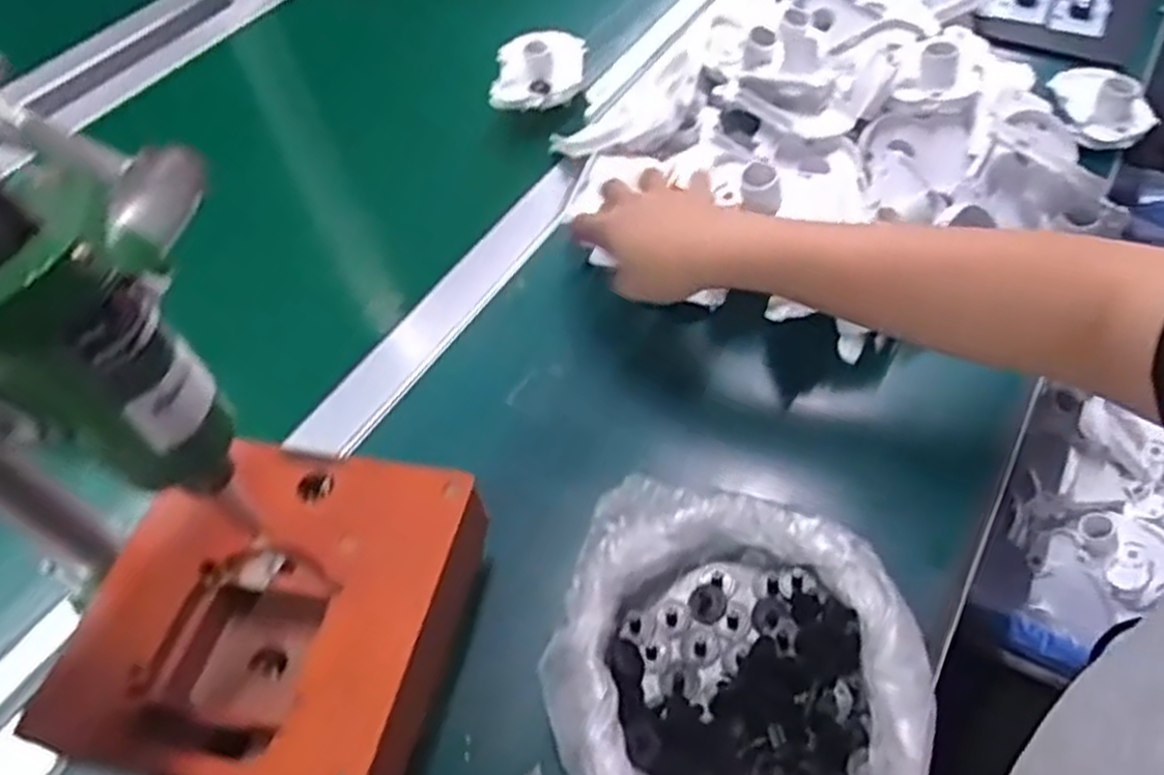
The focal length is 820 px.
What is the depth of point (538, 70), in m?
0.668
